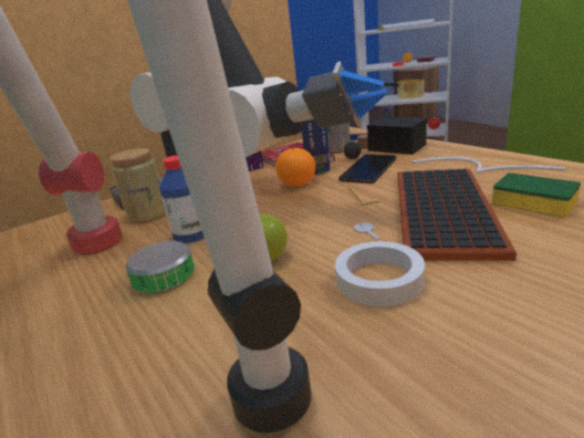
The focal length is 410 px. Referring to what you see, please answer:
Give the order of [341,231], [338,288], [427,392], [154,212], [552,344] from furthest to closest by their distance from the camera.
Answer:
[154,212] → [341,231] → [338,288] → [552,344] → [427,392]

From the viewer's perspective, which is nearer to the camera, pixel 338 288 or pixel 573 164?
pixel 338 288

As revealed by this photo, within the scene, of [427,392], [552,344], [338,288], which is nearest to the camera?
[427,392]

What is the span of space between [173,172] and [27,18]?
2.051ft

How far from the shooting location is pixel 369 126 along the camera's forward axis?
937 mm

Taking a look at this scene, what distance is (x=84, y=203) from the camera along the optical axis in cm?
63.1

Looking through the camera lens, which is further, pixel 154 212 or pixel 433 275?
pixel 154 212

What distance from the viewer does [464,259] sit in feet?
1.653

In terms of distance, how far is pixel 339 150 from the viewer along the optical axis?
0.971 metres

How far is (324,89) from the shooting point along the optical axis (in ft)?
1.823

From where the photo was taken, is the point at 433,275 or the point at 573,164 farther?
the point at 573,164

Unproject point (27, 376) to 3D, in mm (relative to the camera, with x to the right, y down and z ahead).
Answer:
(-269, 160, 415)

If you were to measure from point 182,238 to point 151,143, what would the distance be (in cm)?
59.2

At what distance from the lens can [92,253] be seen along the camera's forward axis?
647mm

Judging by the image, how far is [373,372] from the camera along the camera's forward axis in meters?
0.365

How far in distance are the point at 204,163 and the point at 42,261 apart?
1.792 ft

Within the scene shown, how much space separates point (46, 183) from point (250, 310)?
48.9cm

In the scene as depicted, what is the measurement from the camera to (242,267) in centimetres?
27.0

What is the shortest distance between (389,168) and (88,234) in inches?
22.53

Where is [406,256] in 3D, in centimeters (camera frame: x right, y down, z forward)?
(13.8, 4.6, 49.3)

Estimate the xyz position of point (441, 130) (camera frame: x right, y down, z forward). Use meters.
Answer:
(0.977, -0.583, 2.673)

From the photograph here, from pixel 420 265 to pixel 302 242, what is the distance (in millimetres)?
188

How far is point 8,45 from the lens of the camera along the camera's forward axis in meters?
0.496
